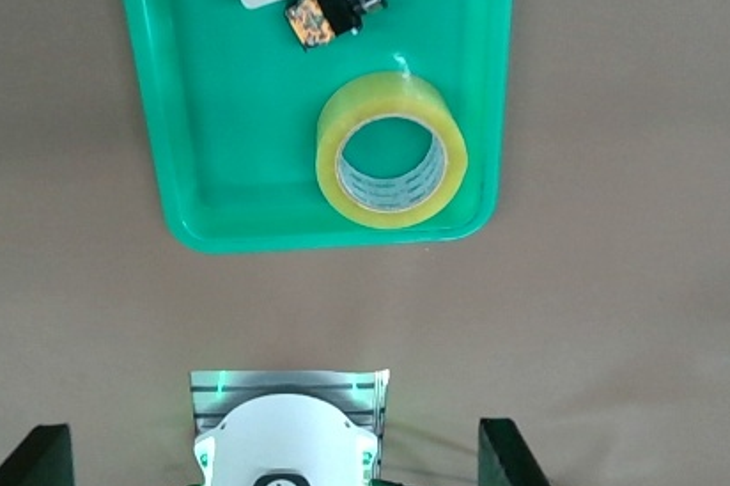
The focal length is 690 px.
<question>Going to the tape and then back again, does the gripper move leftward first, in the camera's view?</question>
<answer>no</answer>
<question>Which way should the green tray near [232, 91] slide to get closer to the centre of the photo, right or left?</question>
<answer>right</answer>
<question>To bring the green tray near [232, 91] to the middle of the view, should the viewport pan left or right?</question>
<answer>left</answer>
